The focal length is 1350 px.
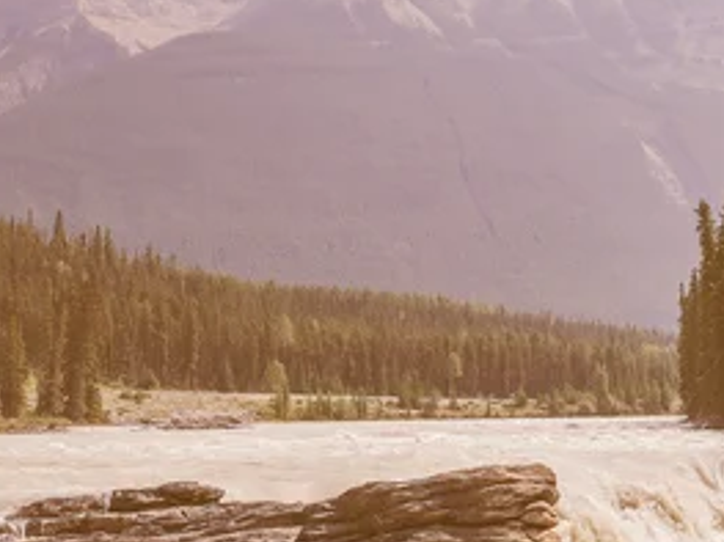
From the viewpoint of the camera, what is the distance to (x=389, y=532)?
40.1 metres

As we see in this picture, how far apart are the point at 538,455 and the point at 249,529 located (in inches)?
1385

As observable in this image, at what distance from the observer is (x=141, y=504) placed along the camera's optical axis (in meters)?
43.1

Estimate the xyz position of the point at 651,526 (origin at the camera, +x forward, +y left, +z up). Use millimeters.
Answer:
(50540, -10799, -9543)

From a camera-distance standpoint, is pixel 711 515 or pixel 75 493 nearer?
pixel 75 493

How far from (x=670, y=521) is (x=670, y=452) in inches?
756

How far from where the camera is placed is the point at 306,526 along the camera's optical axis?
40951 mm

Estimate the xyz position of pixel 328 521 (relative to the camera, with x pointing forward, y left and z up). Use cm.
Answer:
(4115, 99, -756)

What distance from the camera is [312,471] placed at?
202 feet

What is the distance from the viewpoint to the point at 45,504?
42642 millimetres

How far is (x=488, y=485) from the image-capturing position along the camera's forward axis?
40.6m

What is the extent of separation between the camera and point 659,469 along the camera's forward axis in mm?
58646

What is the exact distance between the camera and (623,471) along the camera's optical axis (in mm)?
57304

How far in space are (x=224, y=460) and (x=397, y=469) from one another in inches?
460

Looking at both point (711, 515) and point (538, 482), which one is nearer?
point (538, 482)

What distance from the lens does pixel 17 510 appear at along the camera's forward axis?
4254 cm

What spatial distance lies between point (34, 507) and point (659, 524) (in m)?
23.2

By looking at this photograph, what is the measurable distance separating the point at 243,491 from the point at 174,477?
10611 millimetres

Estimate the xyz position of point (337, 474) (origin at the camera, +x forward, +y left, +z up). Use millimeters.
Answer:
(58897, 1061, -8814)

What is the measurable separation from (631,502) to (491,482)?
43.0ft
